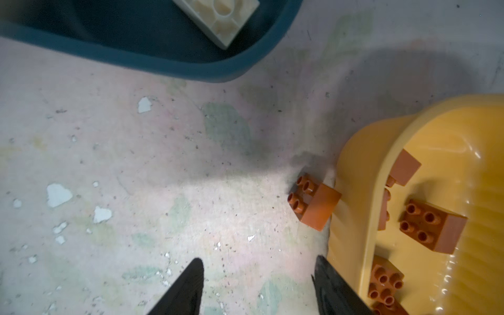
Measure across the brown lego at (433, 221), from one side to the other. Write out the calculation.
Physical size ≈ 3.2 cm
Opposite edges: (424, 246), (439, 207)
Apparent size = √((439 - 424)² + (246 - 207)²) = 42 px
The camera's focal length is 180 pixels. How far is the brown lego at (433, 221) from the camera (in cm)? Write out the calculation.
Distance = focal length × physical size / apparent size = 180 × 3.2 / 42 = 13.7 cm
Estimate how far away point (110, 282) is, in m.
0.162
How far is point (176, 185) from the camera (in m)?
0.150
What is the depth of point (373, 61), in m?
0.146
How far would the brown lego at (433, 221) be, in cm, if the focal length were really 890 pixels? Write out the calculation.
Distance = focal length × physical size / apparent size = 890 × 3.2 / 42 = 67.8 cm
